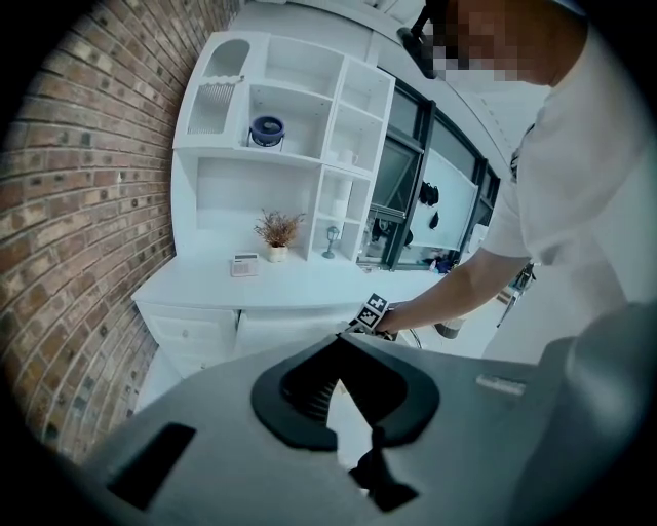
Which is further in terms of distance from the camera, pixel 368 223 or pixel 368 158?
pixel 368 223

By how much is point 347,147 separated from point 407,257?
5.800 feet

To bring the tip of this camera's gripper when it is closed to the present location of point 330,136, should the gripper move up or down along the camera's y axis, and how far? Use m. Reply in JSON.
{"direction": "up", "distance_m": 0.643}

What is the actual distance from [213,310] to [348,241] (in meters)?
0.801

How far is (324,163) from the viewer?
0.668 metres

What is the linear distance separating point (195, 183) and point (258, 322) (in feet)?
2.822

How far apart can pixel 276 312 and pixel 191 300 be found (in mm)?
300

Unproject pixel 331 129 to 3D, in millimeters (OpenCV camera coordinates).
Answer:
(-6, -616, 607)

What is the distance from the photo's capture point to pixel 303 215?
972 mm

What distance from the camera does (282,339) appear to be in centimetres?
49.9

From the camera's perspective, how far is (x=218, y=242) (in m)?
0.802

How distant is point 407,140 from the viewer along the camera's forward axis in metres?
1.299

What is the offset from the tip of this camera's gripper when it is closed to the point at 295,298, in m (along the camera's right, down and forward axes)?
(-0.144, 0.089, 0.440)

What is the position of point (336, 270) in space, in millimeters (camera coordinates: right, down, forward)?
(21, 58, 809)

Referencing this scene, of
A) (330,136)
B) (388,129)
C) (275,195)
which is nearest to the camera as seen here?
(330,136)

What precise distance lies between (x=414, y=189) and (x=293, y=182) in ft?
4.680

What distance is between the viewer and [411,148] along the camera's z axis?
4.518 feet

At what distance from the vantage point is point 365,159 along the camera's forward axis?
2.639 feet

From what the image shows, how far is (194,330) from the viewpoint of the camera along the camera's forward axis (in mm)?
415

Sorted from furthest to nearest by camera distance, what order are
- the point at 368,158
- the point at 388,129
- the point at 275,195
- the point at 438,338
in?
the point at 438,338, the point at 388,129, the point at 275,195, the point at 368,158

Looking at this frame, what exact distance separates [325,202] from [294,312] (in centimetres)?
78.1

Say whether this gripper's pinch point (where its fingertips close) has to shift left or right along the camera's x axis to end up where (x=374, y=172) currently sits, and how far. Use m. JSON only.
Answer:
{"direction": "right", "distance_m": 0.217}

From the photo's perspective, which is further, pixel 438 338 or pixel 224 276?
pixel 438 338

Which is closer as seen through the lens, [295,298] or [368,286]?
[295,298]

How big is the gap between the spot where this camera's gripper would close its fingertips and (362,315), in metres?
0.347

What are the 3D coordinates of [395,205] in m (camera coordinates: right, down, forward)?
(0.749, -0.636, 1.697)

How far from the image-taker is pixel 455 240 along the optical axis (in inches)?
94.10
